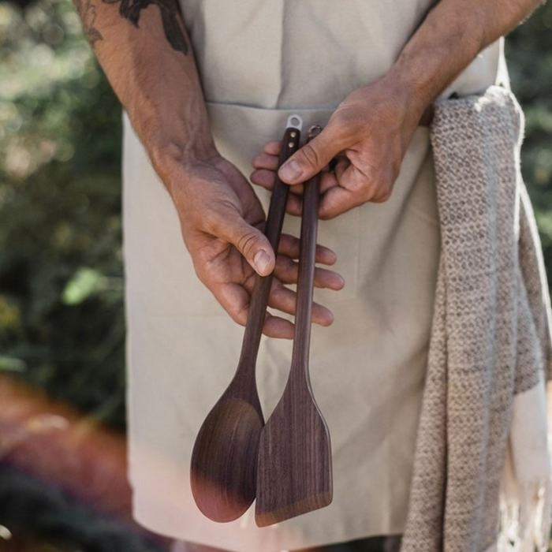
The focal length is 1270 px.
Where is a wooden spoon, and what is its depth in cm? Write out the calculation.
Location: (240, 396)
Edges: (215, 519), (294, 115)
Size in pixels = sqrt((294 - 215)^2 + (519 - 115)^2) = 412 px
Real size ≈ 31.0 cm
Depth = focal length * real size / size in pixels = 1270 * 31.0 / 412 = 95.6 cm
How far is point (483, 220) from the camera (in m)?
1.079
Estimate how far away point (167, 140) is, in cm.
106.1
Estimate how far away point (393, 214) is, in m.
1.119
